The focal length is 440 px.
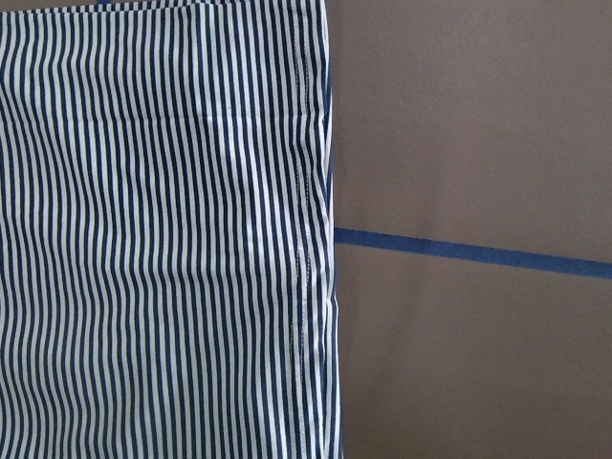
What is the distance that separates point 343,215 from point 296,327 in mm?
77

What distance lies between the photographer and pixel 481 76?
0.927ft

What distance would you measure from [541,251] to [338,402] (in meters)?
0.16

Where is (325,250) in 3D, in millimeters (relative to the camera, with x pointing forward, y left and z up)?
(278, -12, -14)

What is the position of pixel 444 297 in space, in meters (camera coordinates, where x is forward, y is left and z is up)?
(0.280, -0.087, -0.044)

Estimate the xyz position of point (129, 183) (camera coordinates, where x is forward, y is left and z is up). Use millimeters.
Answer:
(294, 118, 30)

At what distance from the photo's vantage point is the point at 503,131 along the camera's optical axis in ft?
0.92

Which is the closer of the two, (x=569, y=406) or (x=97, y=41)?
(x=569, y=406)

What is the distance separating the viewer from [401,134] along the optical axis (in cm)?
28.3

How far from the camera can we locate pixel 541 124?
28.0 cm

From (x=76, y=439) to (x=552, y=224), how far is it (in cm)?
34.1

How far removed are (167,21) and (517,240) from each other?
10.55 inches

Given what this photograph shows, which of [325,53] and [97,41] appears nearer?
[325,53]

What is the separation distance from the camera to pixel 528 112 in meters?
0.28

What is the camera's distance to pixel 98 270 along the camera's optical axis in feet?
0.96

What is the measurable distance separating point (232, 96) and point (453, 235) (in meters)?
0.17

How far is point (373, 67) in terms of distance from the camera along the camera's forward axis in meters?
0.28

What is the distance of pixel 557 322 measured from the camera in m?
0.28

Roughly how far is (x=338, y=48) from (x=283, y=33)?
0.119 feet

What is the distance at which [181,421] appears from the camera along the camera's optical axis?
28.9 cm
